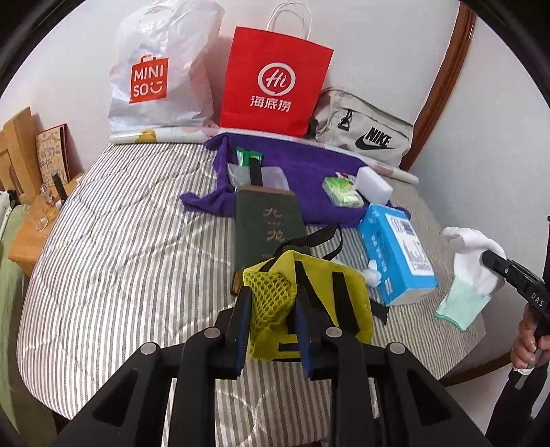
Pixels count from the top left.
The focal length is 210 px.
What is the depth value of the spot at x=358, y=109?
17.9 inches.
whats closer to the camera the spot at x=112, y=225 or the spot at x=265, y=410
The spot at x=265, y=410.
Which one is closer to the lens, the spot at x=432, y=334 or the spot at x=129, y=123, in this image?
The spot at x=432, y=334.
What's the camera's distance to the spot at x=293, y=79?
15.0 inches.
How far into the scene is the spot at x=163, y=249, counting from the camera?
9.5 inches.
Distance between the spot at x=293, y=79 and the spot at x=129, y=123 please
15.0 inches.
